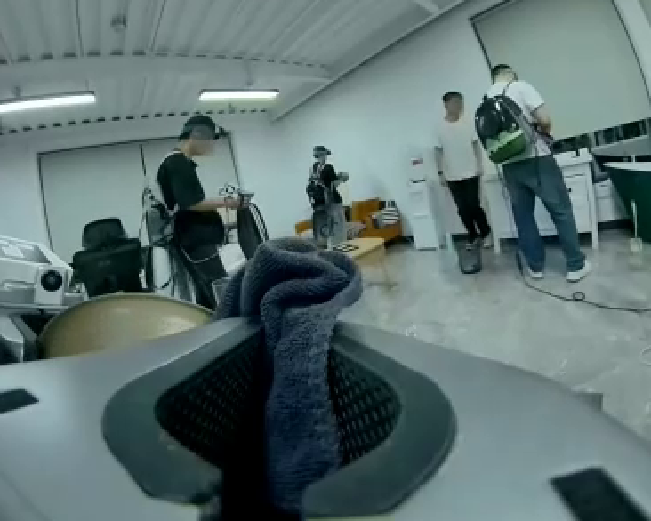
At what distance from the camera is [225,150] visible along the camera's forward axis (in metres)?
4.242

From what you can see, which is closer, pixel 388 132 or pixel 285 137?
pixel 388 132

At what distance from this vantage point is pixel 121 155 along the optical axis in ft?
10.765

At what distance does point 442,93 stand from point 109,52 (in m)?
3.795

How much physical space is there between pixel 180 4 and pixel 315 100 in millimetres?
2861

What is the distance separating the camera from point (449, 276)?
8.074ft

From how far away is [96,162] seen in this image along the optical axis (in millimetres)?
3044

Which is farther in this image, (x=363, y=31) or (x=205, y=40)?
(x=363, y=31)

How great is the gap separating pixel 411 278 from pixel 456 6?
3167 mm

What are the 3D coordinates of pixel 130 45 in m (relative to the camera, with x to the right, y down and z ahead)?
(-1.864, -1.982, 1.600)

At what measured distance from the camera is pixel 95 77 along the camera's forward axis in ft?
5.334

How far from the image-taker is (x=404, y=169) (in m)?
3.295

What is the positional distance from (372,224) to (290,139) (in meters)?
2.429

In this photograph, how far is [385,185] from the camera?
3.743 meters

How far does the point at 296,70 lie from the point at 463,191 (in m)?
2.733

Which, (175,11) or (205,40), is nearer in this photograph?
(175,11)

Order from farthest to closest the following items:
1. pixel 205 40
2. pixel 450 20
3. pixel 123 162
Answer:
1. pixel 123 162
2. pixel 450 20
3. pixel 205 40

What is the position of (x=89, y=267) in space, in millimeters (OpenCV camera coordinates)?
(-1601, 148, 1478)

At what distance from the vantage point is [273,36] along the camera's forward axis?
2.280m

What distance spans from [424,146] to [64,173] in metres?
5.180

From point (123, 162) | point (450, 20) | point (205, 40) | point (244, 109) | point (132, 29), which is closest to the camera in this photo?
point (132, 29)

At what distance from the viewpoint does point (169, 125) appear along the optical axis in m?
3.616

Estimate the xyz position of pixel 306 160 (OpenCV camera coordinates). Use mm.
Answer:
(-313, -1783, 4613)
